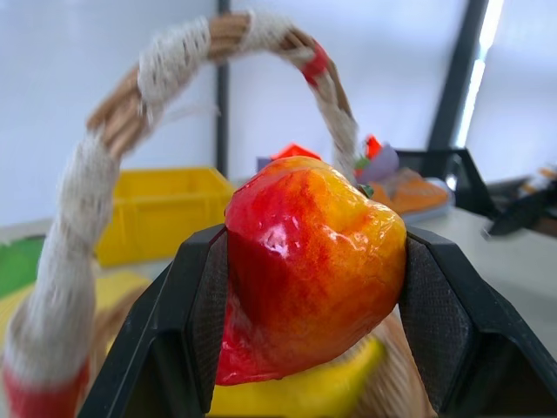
Input: At what distance from the camera does the red-yellow mango seen at [309, 266] appear in centimetres? No need to be exact. Answer in JSON.
Output: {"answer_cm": 8}
Input: Of the point at [403, 313] and the point at [198, 37], which has the smaller depth? Answer in JSON.
Output: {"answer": "point at [403, 313]"}
Input: Is the point at [308, 193] less than 20 centimetres out from the lens? Answer in JSON.
Output: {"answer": true}
